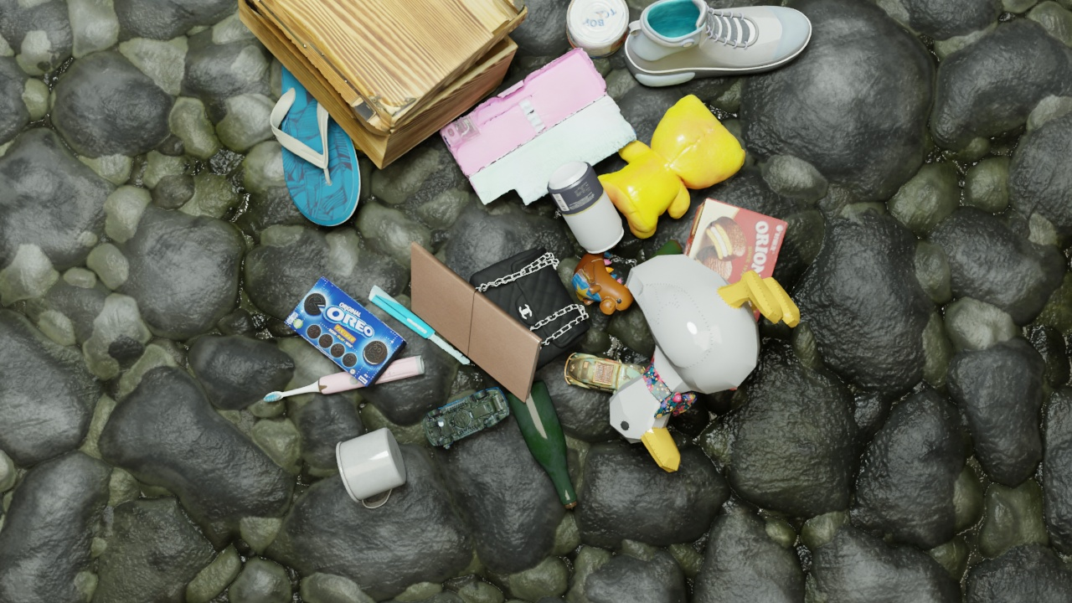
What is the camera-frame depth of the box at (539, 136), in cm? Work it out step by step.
Edge pixels: (461, 170), (605, 83)
Real size parallel to the image plane ~ 23.0 cm
Size in the image = sqrt((605 - 461)**2 + (170 - 83)**2) = 168 px
Focal length ~ 770 px
Distance = focal length * real size / size in the image = 770 * 23.0 / 168 = 105.4 cm
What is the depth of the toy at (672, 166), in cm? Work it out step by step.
Edge pixels: (619, 210), (722, 125)
Real size parallel to the image plane ~ 18.0 cm
Size in the image = sqrt((722 - 619)**2 + (210 - 125)**2) = 134 px
Distance = focal length * real size / size in the image = 770 * 18.0 / 134 = 103.4 cm
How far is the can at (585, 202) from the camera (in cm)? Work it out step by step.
Edge pixels: (562, 165), (610, 249)
Real size parallel to the image plane ~ 12.7 cm
Size in the image = sqrt((610 - 562)**2 + (249 - 165)**2) = 97 px
Distance = focal length * real size / size in the image = 770 * 12.7 / 97 = 100.8 cm
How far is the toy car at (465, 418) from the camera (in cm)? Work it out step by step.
Edge pixels: (426, 436), (505, 396)
Real size parallel to the image plane ~ 12.0 cm
Size in the image = sqrt((505 - 426)**2 + (436 - 396)**2) = 89 px
Distance = focal length * real size / size in the image = 770 * 12.0 / 89 = 103.8 cm
